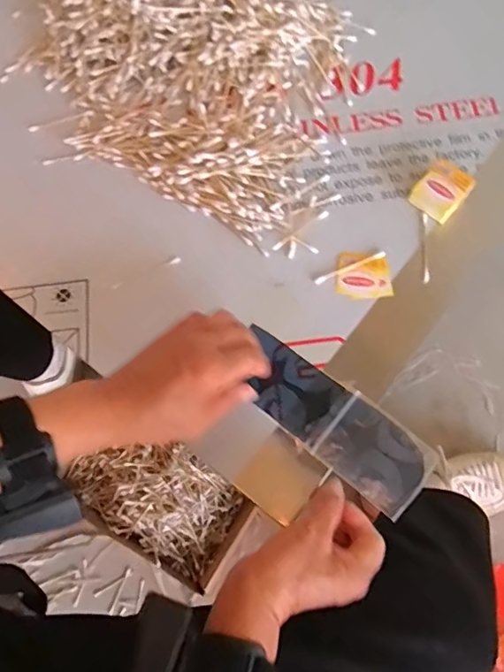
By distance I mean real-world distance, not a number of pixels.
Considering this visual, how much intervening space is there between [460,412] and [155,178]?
0.657 metres

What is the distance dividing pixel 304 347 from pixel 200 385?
136 millimetres

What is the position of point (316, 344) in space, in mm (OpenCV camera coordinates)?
(59, 8, 461)

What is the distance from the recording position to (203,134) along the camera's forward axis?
20.43 inches

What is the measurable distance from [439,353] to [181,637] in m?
0.726

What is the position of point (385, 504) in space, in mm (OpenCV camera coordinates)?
(107, 136, 412)

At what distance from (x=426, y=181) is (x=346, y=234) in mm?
88

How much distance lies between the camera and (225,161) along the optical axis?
0.503 m

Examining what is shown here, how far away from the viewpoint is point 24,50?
1.889 feet

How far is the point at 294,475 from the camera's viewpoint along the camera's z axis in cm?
42.4

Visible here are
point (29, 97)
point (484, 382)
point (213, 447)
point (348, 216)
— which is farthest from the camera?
point (484, 382)

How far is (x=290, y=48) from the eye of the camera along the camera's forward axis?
54.0 centimetres

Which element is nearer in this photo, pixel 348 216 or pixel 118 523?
pixel 348 216

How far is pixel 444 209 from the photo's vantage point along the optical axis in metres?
0.479

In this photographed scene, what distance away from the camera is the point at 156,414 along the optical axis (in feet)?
1.150

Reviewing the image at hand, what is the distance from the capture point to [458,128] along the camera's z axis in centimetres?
53.2

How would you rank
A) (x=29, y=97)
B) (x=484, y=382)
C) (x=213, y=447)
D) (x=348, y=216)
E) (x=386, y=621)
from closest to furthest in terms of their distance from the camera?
(x=386, y=621), (x=213, y=447), (x=348, y=216), (x=29, y=97), (x=484, y=382)

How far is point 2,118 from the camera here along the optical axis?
55.0cm

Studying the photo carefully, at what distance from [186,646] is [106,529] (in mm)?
530

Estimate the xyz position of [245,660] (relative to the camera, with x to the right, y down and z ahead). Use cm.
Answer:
(-0.4, 19.6, 30.8)

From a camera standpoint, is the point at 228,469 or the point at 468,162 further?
the point at 468,162

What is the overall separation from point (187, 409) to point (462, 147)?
0.397 metres

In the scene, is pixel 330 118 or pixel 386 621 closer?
pixel 386 621
